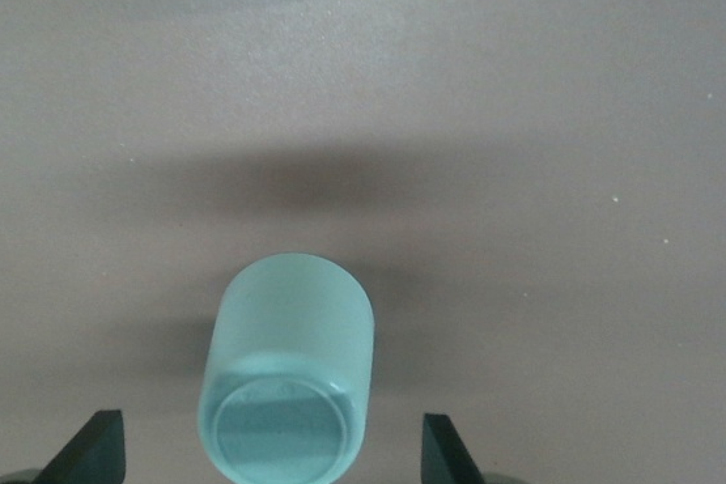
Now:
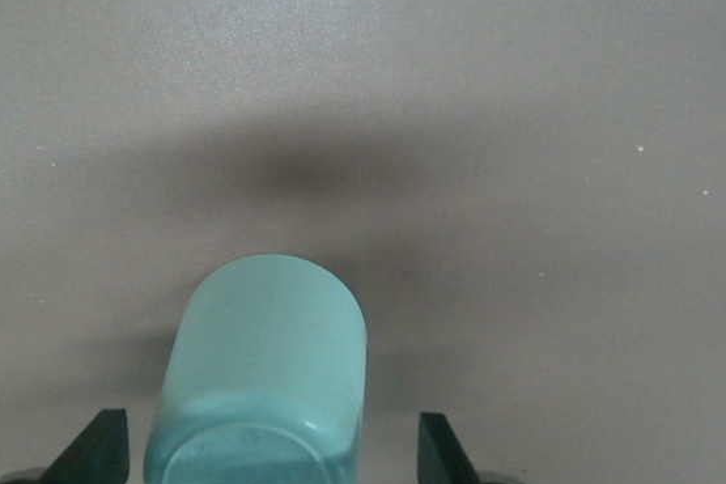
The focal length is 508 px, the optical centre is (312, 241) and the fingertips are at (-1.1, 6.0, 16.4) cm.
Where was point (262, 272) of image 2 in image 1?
[292, 266]
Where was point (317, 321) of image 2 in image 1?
[337, 308]
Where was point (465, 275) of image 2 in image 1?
[462, 285]
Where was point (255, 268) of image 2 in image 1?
[286, 263]
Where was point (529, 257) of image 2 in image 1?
[516, 277]
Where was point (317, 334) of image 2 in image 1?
[337, 318]
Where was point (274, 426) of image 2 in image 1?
[306, 382]
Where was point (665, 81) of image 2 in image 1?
[640, 147]
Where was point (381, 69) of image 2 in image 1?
[411, 113]
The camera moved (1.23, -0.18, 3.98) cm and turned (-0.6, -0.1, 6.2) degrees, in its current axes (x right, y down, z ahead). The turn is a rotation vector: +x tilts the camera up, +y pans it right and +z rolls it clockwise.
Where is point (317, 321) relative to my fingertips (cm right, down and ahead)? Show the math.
Match in image 1: (337, 308)
Lens distortion: small
With the camera's turn undone = (337, 308) rotated by (0.6, 0.1, -6.2) degrees = (345, 299)
Disparity in x = 345 − 317 = 28 px
Pixels from centre = 345 − 312 = 33 px
Depth = (focal length × move right − pixels from centre × move ahead) / disparity = (508 × 1.23 − 33 × 3.98) / 28 = (624.84 − 131.34) / 28 = 493.5 / 28 = 17.6 cm
Right of the camera = (x − centre x) × depth / focal length = (317 − 312) × 17.6 / 508 = 0.2 cm
Down from the camera = (y − centre y) × depth / focal length = (321 − 241) × 17.6 / 508 = 2.8 cm
From the fingertips = (right, down, depth) − fingertips = (0.2, 2.8, 17.6) − (-1.1, 6.0, 16.4) = (1.3, -3.2, 1.2) cm
Between the fingers? no
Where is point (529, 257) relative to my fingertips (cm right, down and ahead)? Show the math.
Match in image 1: (516, 277)
Lens distortion: small, but the parallax is too slight for a reliable depth
Estimated depth ≈ 19.6 cm
Right of the camera = (x − centre x) × depth / focal length = (529 − 312) × 19.6 / 508 = 8.4 cm
Down from the camera = (y − centre y) × depth / focal length = (257 − 241) × 19.6 / 508 = 0.6 cm
From the fingertips = (right, down, depth) − fingertips = (8.4, 0.6, 19.6) − (-1.1, 6.0, 16.4) = (9.5, -5.4, 3.2) cm
Between the fingers? no
